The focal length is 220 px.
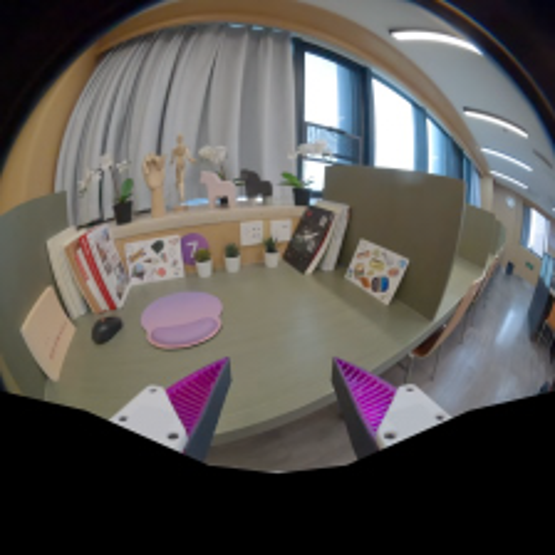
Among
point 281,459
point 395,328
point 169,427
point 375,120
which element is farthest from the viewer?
point 375,120

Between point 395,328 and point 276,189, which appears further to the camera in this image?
point 276,189

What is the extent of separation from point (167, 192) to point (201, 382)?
1027mm

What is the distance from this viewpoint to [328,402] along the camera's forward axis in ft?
1.136

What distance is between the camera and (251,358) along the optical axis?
413 mm

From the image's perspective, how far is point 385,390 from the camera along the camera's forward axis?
0.097m

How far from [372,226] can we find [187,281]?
655 mm

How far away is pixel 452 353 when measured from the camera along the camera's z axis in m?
1.273

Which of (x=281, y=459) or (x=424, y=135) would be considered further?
(x=424, y=135)

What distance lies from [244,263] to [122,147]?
3.121 ft

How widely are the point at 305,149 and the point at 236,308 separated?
0.648m

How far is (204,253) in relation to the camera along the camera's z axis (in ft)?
2.344

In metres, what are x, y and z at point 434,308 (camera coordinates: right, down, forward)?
(0.446, 0.090, 0.491)

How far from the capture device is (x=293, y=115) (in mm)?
994

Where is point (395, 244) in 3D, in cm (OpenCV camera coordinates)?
(36.1, -10.1, 59.4)

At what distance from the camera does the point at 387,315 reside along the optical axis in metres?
0.540

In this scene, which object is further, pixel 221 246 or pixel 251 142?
pixel 251 142

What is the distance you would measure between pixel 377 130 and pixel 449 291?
1597 millimetres

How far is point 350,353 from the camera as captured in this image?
1.394 feet

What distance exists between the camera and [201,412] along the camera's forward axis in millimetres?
84

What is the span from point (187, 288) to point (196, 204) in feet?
1.588

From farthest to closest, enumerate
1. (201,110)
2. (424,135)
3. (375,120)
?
1. (424,135)
2. (375,120)
3. (201,110)

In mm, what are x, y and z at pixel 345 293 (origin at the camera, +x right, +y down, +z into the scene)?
(211, 52, 655)
